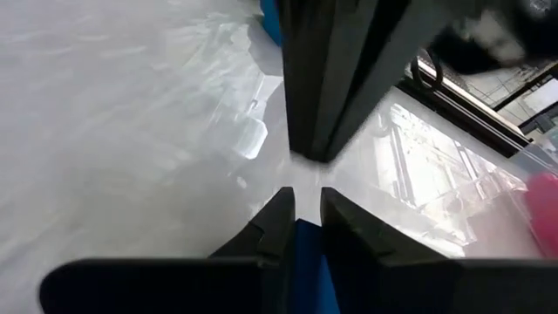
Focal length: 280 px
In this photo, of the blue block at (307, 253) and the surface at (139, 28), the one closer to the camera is the blue block at (307, 253).
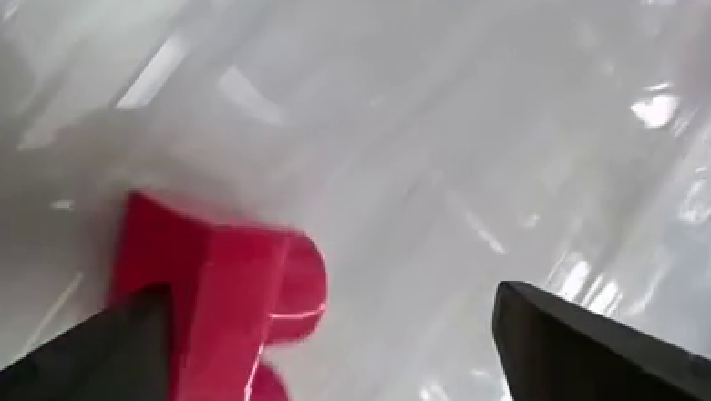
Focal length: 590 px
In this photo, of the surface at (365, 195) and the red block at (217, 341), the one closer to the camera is the red block at (217, 341).
